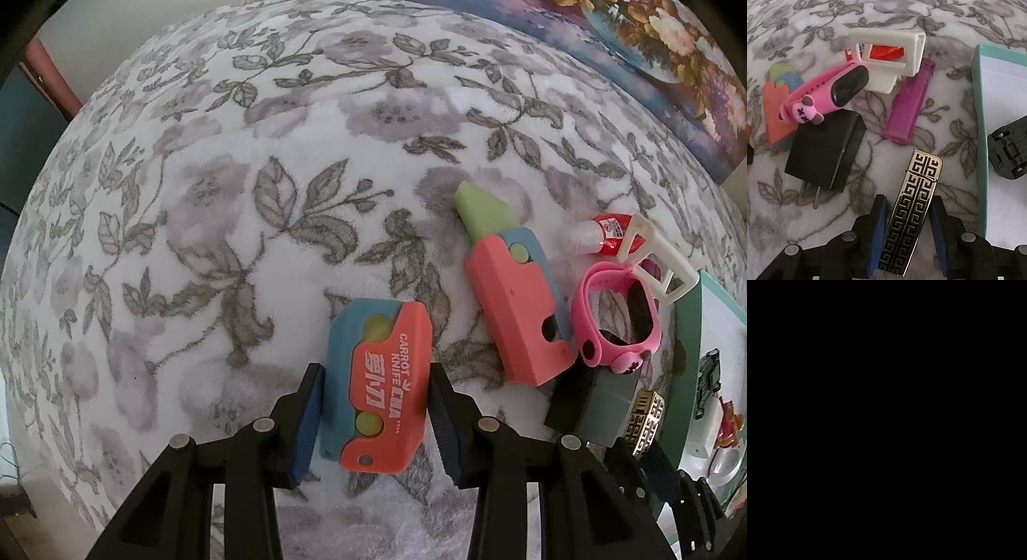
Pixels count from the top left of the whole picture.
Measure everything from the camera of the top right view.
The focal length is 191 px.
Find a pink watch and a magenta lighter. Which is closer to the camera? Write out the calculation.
Pink watch: at (828, 93), depth ~ 9.8 cm
Magenta lighter: at (909, 105), depth ~ 14.0 cm
Depths: 9.8 < 14.0
Closer: pink watch
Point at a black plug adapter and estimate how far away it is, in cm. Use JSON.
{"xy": [828, 152], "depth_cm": 10.8}
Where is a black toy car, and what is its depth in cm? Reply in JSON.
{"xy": [1023, 143], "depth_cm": 11.2}
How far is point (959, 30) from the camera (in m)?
0.181
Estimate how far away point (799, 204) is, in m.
0.122
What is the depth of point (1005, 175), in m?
0.106
